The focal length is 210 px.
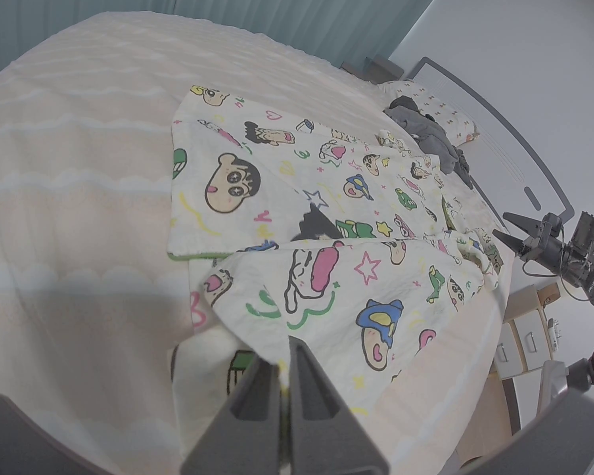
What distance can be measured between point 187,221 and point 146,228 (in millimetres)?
27

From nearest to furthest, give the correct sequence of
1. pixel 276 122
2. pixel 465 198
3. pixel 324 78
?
pixel 276 122 < pixel 324 78 < pixel 465 198

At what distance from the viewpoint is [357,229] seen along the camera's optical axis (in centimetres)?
20.0

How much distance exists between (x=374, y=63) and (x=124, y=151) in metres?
2.065

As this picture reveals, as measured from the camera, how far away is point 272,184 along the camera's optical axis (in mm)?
155

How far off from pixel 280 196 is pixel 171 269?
9.2cm

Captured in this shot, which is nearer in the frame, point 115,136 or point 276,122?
point 115,136

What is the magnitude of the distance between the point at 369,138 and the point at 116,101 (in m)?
0.437

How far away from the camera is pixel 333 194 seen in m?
0.215

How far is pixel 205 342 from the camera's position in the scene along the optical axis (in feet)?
0.268

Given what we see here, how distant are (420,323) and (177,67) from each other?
44.9 centimetres

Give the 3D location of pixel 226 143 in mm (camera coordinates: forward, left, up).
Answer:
(162, 60, 81)

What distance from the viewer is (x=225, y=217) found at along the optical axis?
0.131 m

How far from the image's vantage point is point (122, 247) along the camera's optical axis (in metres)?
0.096

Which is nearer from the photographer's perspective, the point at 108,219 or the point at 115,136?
the point at 108,219

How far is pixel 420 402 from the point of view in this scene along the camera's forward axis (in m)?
0.128

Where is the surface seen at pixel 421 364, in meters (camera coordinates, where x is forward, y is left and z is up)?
(0.148, -0.110, -0.111)

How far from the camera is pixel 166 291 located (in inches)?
3.88

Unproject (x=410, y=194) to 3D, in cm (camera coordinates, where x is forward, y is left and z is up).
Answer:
(33.9, -20.3, 7.5)

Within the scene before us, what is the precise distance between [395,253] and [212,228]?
14.7cm

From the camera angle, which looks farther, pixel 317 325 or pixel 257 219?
pixel 257 219

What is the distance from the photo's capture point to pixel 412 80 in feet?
4.067

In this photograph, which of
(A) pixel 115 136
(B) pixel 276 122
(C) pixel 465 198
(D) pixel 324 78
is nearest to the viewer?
(A) pixel 115 136
